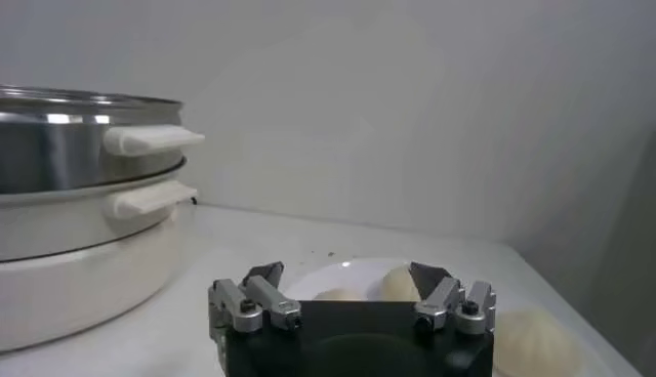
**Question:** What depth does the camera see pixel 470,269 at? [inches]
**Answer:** About 21.1 inches from the camera.

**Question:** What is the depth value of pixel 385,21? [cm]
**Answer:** It's 58.1 centimeters away.

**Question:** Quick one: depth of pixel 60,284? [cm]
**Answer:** It's roughly 28.8 centimeters from the lens.

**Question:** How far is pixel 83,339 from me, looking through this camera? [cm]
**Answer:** Depth: 32.0 centimeters.

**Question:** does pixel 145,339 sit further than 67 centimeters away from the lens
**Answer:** No

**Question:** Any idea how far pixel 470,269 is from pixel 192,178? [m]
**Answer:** About 0.568 meters apart.

